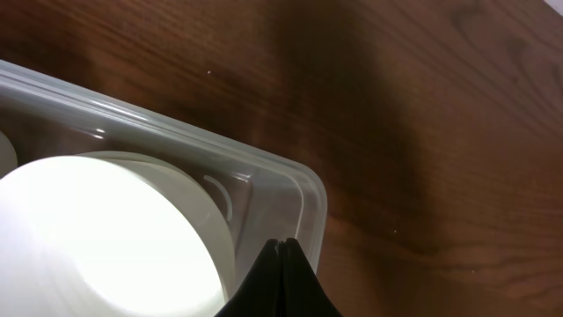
Query: Find the depth of point x=274, y=207.
[A] 5 inches [B] 9 inches
Result: [B]
Query: For this image, determine the depth of point x=470, y=231.
[A] 12 inches [B] 20 inches
Result: [A]
Query: Say the depth of point x=456, y=152.
[A] 6 inches [B] 12 inches
Result: [B]
Query: Does point x=475, y=247 appear deeper in the image than point x=220, y=172?
[A] Yes [B] No
Result: [A]
